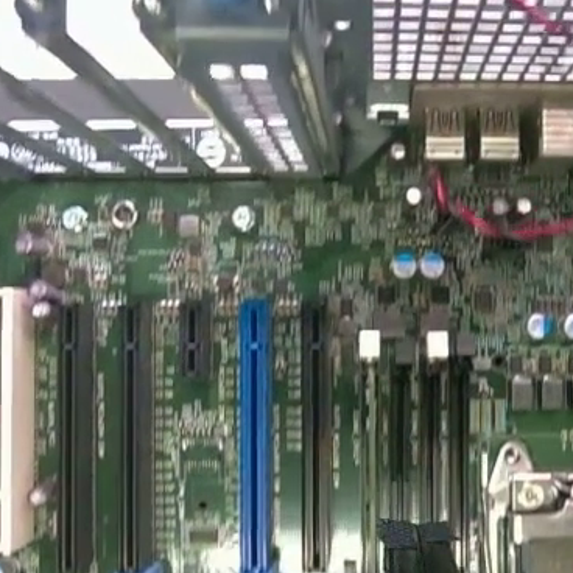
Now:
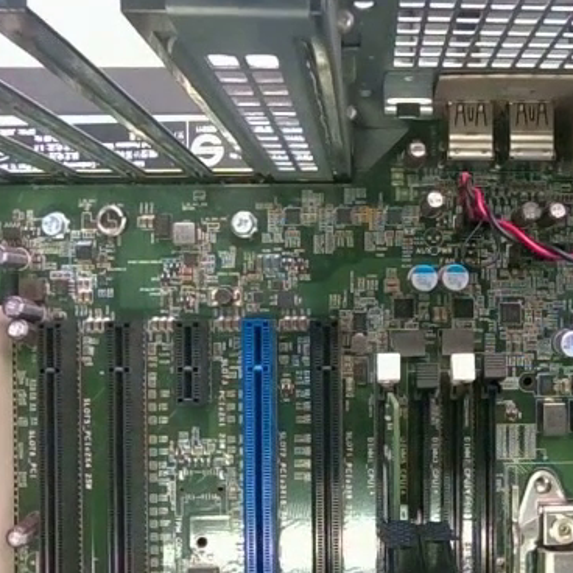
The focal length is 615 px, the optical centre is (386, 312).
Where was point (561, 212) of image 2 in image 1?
[527, 207]
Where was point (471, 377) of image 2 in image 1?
[445, 354]
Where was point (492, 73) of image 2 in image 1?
[461, 84]
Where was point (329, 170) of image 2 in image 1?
[319, 170]
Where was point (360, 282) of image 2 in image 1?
[347, 270]
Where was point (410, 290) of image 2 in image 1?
[392, 277]
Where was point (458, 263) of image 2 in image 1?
[435, 253]
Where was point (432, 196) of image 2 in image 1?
[410, 193]
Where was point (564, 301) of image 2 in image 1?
[532, 288]
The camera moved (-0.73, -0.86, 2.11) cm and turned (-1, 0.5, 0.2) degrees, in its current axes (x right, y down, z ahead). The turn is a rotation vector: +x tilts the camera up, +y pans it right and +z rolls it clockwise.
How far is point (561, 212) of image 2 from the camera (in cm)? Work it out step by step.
In image 1: (527, 207)
Lens distortion: small
Corrected for the turn = (527, 207) rotated by (1, -0.5, -0.2) degrees = (521, 196)
Parallax in x = 521 - 561 = -40 px
Pixels from centre = 521 - 386 = 135 px
Depth = (focal length * move right - pixels from centre * move ahead) / parallax = (615 * (-0.73) - 135 * 2.11) / (-40) = (-448.95 - 284.85) / (-40) = -733.8 / (-40) = 18.3 cm
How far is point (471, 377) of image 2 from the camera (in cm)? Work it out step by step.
In image 1: (445, 354)
Lens distortion: small
Corrected for the turn = (445, 354) rotated by (1, -0.5, -0.2) degrees = (440, 343)
Parallax in y = 343 - 377 = -34 px
Pixels from centre = 343 - 312 = 31 px
Depth = (focal length * move down - pixels from centre * move ahead) / parallax = (615 * (-0.86) - 31 * 2.11) / (-34) = (-528.9 - 65.41) / (-34) = -594.31 / (-34) = 17.5 cm
